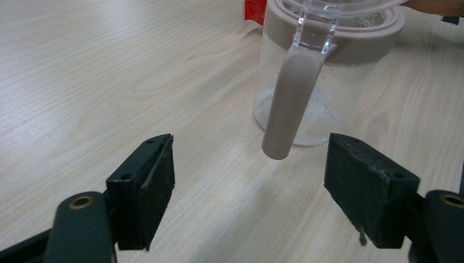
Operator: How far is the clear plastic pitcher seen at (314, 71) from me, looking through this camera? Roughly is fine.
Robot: about 11 centimetres
